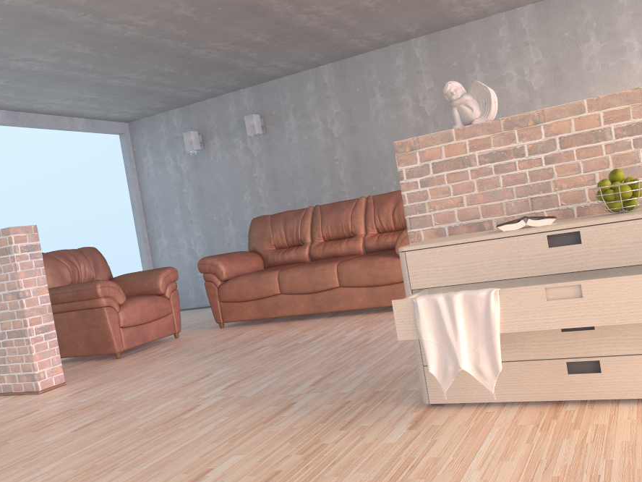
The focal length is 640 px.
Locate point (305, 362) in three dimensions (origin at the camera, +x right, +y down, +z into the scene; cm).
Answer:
(-9, 69, 363)

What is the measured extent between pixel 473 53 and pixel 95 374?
176 inches

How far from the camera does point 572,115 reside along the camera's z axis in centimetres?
249

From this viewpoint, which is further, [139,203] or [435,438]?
[139,203]

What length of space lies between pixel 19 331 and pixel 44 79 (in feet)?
9.14

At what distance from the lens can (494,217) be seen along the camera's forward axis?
266 centimetres

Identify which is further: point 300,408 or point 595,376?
point 300,408

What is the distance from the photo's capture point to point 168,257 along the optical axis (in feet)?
26.8

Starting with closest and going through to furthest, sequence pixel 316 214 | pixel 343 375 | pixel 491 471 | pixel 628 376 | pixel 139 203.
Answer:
pixel 491 471, pixel 628 376, pixel 343 375, pixel 316 214, pixel 139 203

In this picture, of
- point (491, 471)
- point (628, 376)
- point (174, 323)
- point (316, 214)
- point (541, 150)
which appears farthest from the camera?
point (316, 214)

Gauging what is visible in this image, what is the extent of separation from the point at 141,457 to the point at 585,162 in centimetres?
203

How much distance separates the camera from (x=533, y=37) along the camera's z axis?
19.5 ft

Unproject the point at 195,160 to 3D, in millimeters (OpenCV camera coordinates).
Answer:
(-1522, -978, 7825)

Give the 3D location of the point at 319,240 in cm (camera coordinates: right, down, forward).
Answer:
(-1, 0, 597)

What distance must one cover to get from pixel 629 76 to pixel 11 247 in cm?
513

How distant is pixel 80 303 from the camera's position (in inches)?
194

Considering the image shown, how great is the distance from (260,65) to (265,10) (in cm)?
156

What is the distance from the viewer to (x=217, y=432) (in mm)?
2546

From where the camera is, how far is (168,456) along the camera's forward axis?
2349 mm

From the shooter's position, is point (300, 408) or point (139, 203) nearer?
point (300, 408)

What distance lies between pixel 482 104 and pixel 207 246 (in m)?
5.60

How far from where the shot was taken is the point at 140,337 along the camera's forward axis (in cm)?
515

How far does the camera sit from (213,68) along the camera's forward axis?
6380 mm
